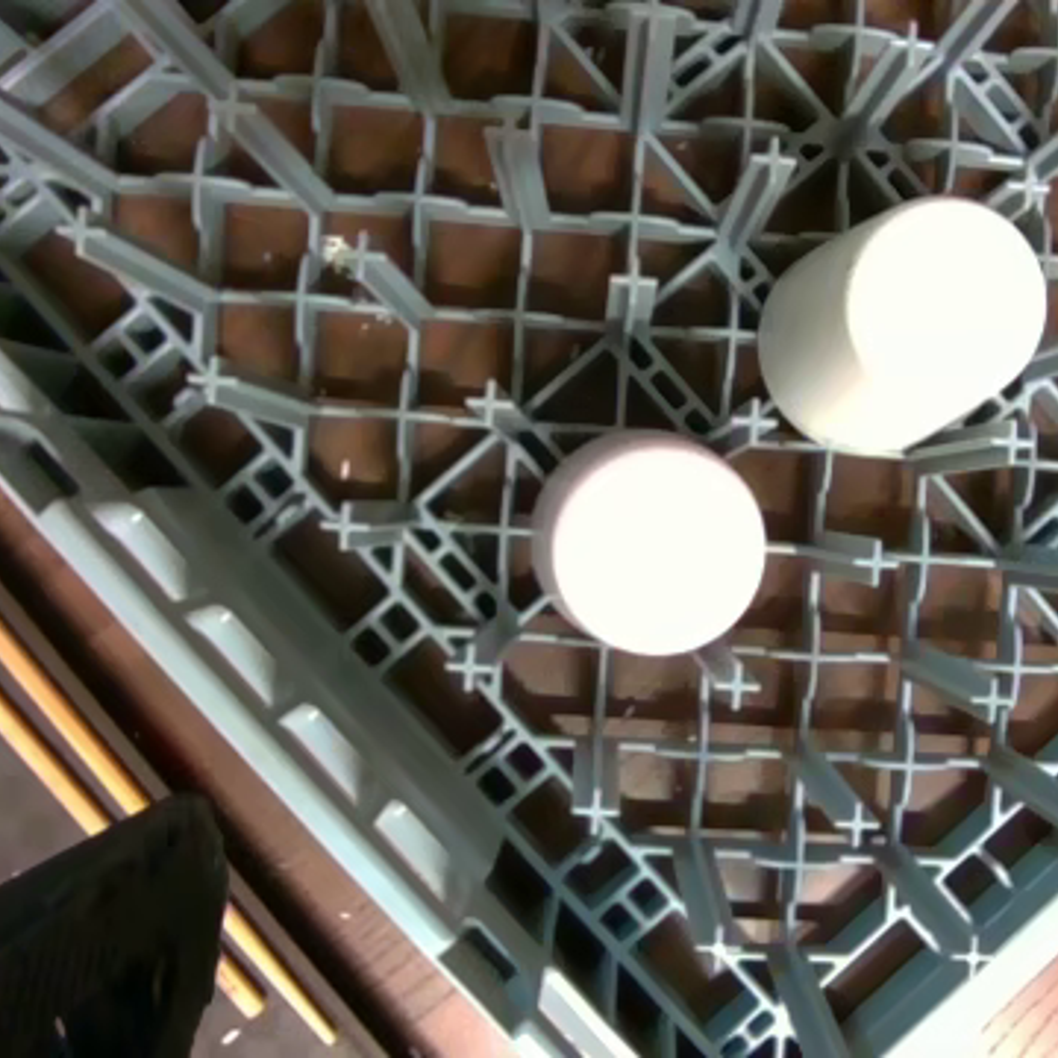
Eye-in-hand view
Does the white cup seen at <903, 312> stretch wider than 28 millimeters? (Y/N)
Y.

Depth of the white cup seen at <903, 312> from the viewer? Measure in millimeters.
258

Measure the white cup seen at <903, 312> for me, longest side. Measure in millimeters.
90

